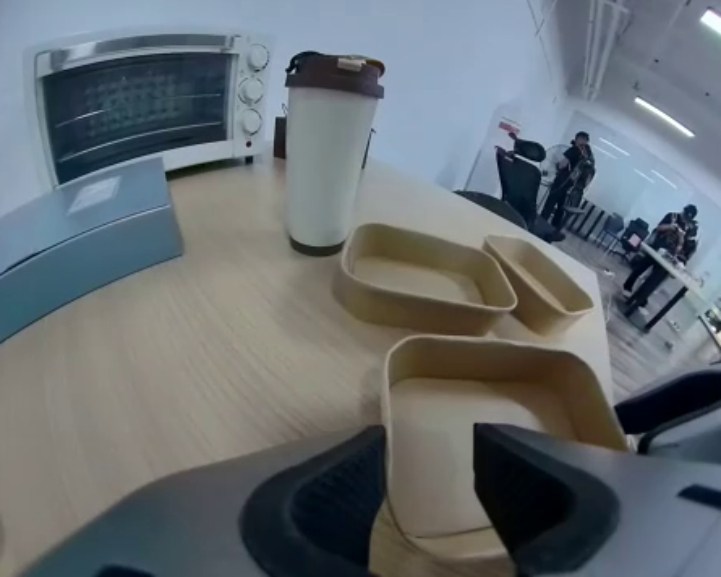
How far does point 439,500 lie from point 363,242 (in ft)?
0.78

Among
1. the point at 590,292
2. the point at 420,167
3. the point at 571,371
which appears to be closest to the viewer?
the point at 571,371

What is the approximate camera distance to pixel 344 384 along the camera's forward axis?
16.8cm

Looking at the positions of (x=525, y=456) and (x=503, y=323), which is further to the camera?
(x=503, y=323)

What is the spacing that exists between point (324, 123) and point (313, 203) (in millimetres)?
77

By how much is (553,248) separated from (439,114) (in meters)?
1.30

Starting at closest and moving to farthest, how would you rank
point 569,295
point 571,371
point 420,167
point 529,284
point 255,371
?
point 571,371 → point 255,371 → point 529,284 → point 569,295 → point 420,167

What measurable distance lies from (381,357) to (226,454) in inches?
4.94

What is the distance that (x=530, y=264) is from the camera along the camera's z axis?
0.32m

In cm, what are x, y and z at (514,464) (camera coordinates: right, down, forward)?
(4.5, 5.6, 5.5)

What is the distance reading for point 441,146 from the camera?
1.51 meters

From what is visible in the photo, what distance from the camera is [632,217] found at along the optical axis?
272.1 cm

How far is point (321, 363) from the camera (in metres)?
0.18

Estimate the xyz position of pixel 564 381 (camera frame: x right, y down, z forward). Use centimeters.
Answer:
(13.5, 6.4, 12.0)

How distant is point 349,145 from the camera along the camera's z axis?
0.21m

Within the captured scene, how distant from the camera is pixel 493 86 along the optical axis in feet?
4.75

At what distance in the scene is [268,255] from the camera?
0.27m

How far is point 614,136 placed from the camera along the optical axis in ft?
8.15

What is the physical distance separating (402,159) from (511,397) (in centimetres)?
146.7

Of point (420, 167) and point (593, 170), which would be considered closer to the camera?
point (420, 167)

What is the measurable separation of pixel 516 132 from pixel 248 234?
239.8cm

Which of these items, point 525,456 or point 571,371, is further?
point 571,371

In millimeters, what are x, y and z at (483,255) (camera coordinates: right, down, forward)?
(143, -41, 260)
